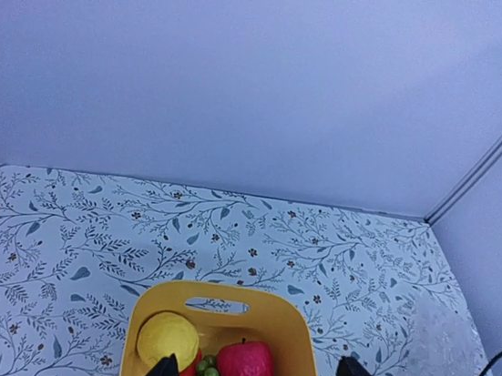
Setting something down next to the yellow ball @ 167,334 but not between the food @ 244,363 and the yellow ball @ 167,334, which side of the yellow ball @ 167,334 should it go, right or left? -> left
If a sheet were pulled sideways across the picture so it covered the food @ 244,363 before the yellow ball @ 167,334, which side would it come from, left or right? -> right
